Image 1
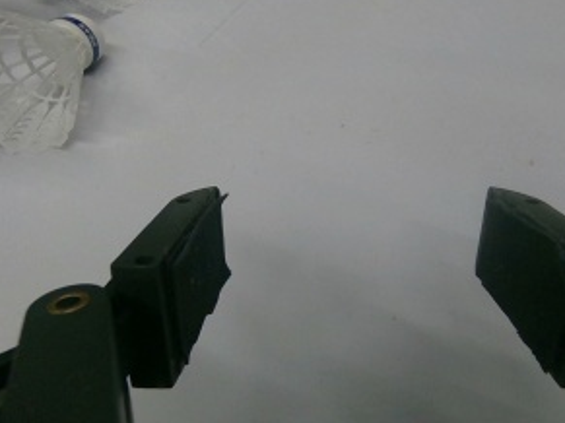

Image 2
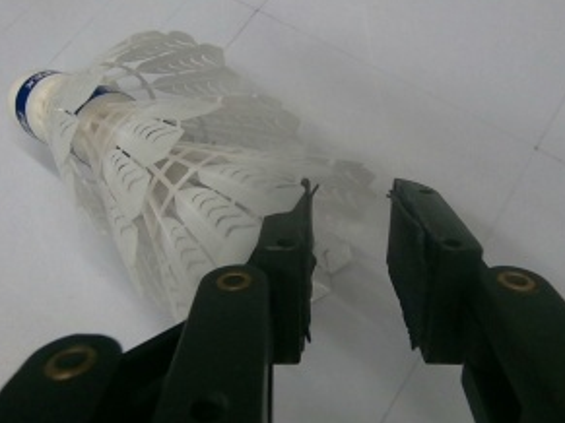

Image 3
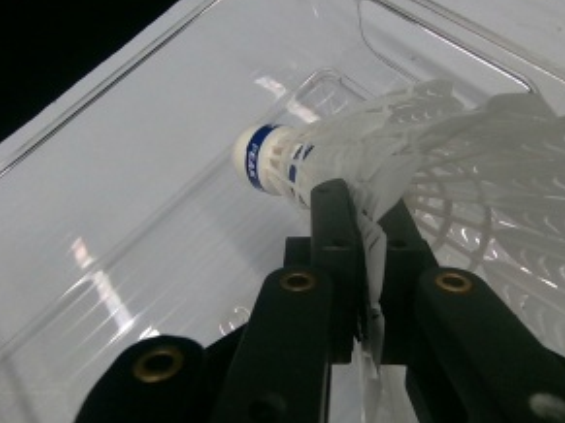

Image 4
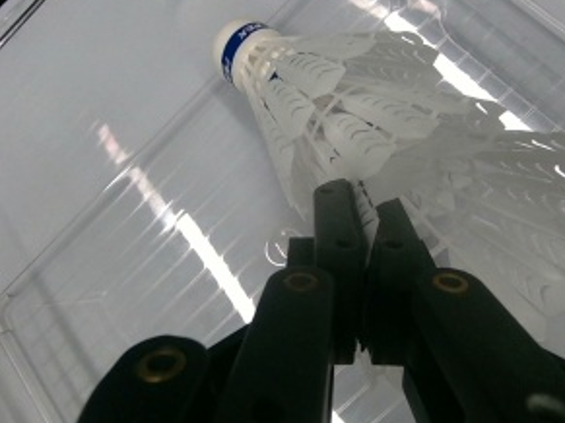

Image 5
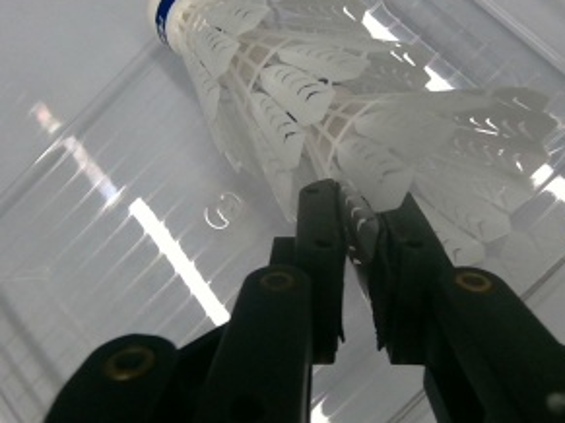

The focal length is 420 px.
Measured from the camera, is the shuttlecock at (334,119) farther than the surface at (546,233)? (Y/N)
N

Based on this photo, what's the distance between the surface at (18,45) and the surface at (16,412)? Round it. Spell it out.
Sixteen centimetres

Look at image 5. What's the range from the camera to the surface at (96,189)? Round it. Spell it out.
Nineteen centimetres

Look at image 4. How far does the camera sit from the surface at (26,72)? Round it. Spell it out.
Twenty-two centimetres

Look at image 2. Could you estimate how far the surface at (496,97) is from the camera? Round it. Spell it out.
Fifteen centimetres

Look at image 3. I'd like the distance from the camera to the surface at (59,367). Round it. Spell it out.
Twenty-one centimetres

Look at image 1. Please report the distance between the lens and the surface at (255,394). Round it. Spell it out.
Twelve centimetres

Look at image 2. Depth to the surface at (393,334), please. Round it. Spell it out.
Thirteen centimetres

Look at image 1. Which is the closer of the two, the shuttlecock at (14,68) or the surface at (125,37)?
The shuttlecock at (14,68)

